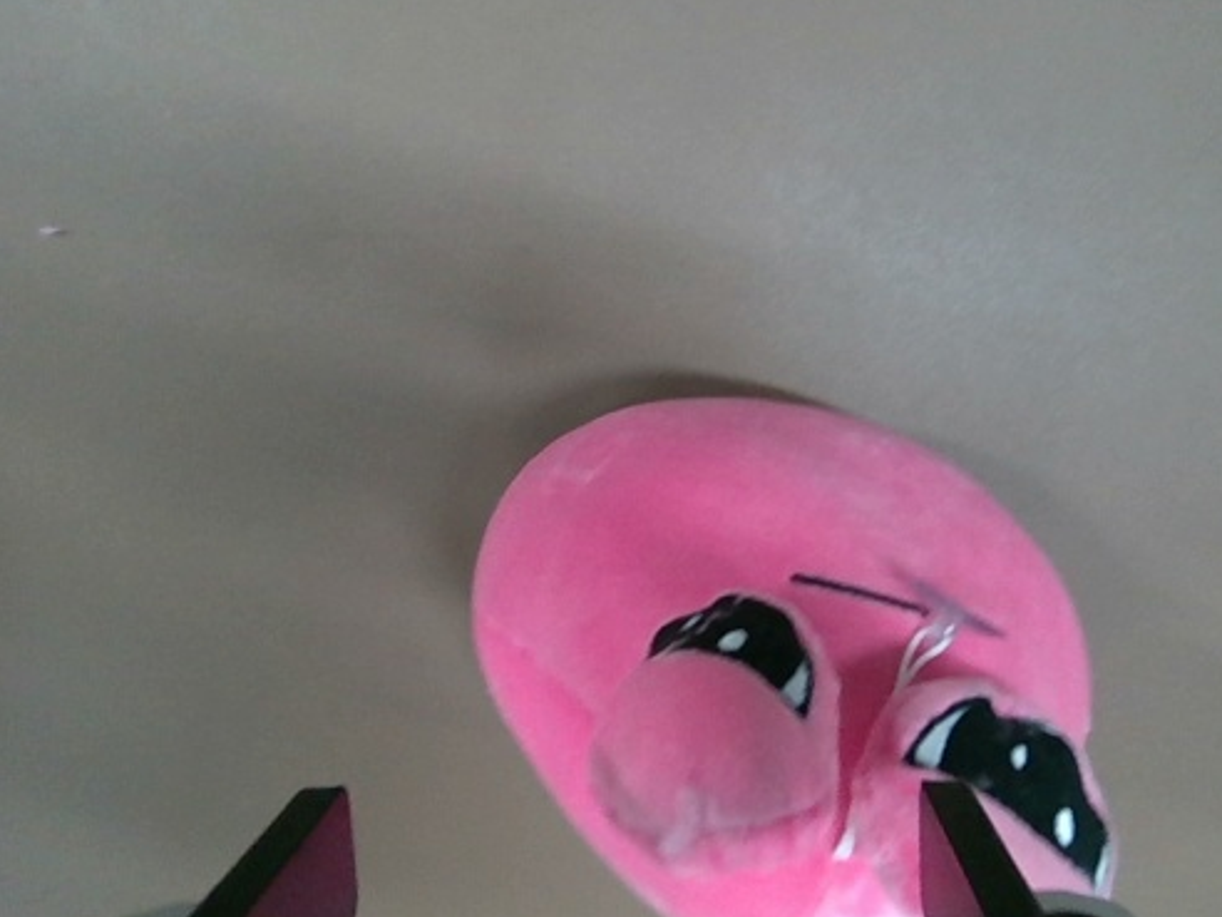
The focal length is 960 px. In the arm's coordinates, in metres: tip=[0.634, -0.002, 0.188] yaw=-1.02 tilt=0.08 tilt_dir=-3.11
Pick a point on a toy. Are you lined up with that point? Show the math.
Toy: pixel (758, 620)
Going straight down, the gripper lands at: (640, 790)
Gap right in the image ≈ 0.022 m
Gap up in the image ≈ 0.021 m
Image right, in the arm's axes = (cos(yaw), sin(yaw)) = (cos(-1.02), sin(-1.02)) = (0.523, -0.852)
Image up, in the arm's axes = (-sin(yaw), cos(yaw)) = (0.852, 0.523)
Move = gap right × image right + gap up × image up = 0.022 × (0.523, -0.852) + 0.021 × (0.852, 0.523) = (0.029, -0.008) m
Target = tip + move = (0.634, -0.002) + (0.029, -0.008) = (0.663, -0.010) m
Length of the move = √(0.029² + (-0.008)²) = 0.030 m
Lined up (within 0.02 m)? 0.030 ≥ 0.02, so no
